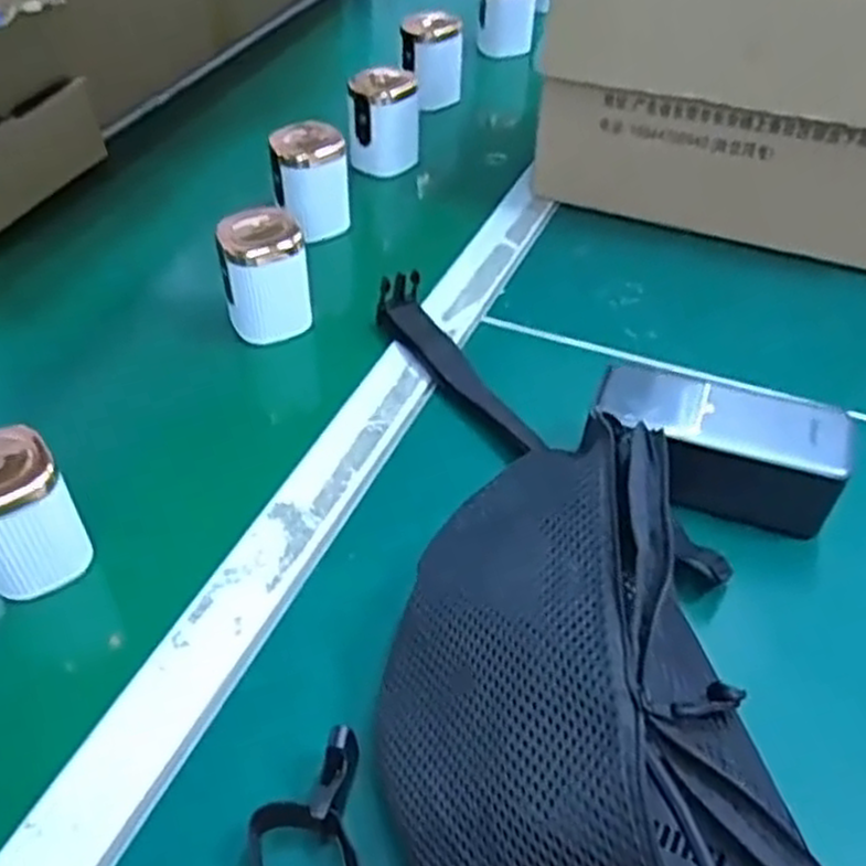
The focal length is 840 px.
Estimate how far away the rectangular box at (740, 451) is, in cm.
45.8
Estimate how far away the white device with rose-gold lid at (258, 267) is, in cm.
58.3
